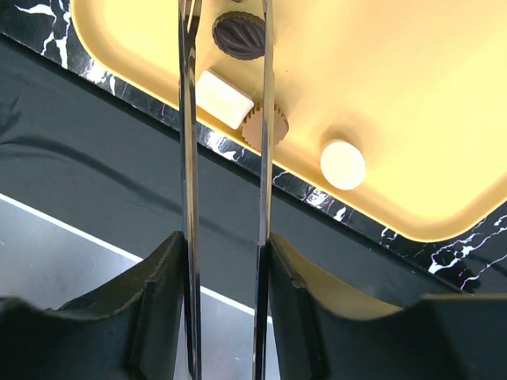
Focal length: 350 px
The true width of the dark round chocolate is 3 cm.
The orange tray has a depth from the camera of 21 cm.
